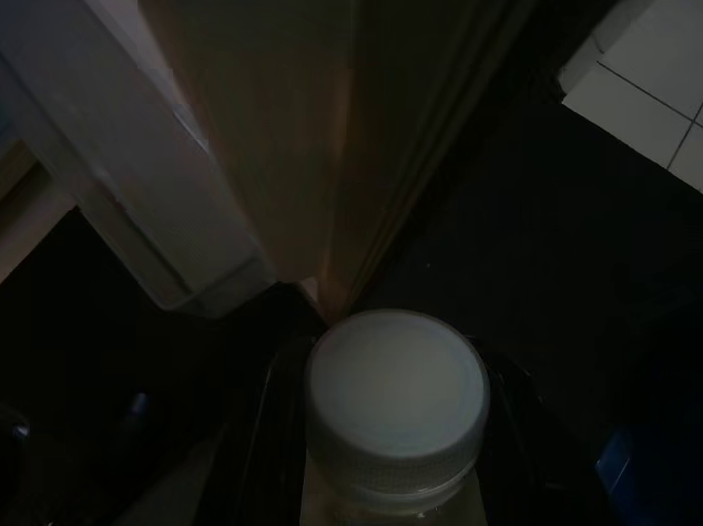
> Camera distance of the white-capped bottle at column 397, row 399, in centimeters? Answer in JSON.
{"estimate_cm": 7.7}
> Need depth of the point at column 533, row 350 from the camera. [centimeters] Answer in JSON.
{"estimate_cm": 63.9}
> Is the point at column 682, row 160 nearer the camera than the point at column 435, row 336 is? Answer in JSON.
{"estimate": false}
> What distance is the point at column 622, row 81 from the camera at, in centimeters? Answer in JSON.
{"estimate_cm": 78.1}
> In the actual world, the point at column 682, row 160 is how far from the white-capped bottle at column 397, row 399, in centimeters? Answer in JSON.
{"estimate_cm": 90.7}
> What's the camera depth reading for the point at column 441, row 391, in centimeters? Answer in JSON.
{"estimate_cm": 7.8}
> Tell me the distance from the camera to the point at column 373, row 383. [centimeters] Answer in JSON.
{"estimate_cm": 7.9}
